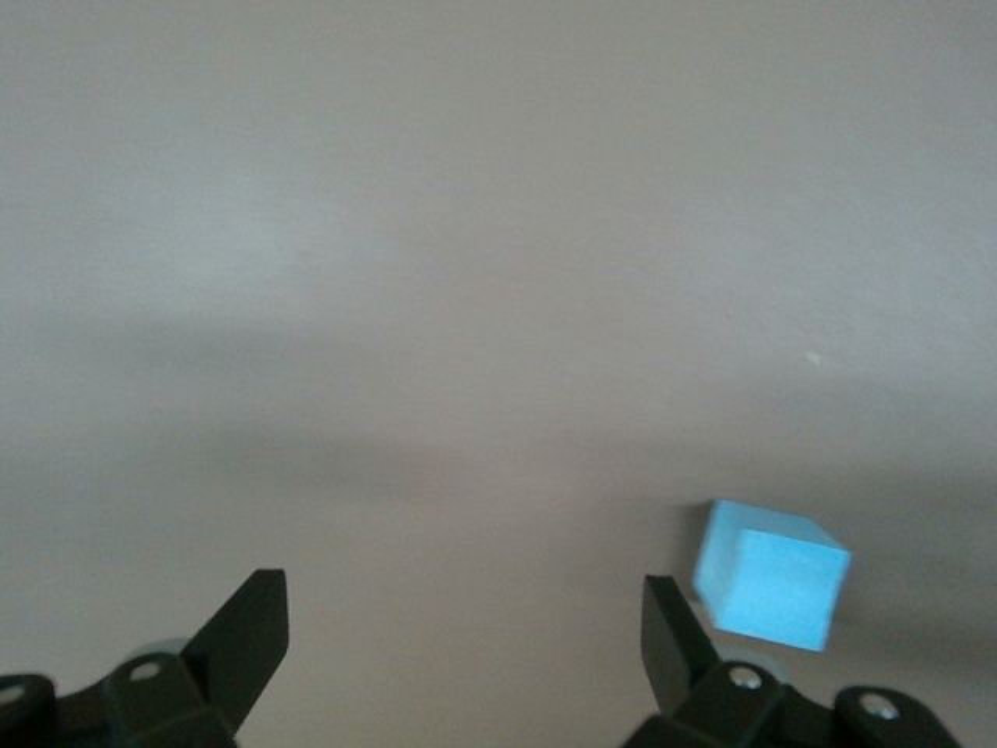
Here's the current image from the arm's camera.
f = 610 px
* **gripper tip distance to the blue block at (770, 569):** 23 cm
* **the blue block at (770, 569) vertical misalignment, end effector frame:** 5 cm down
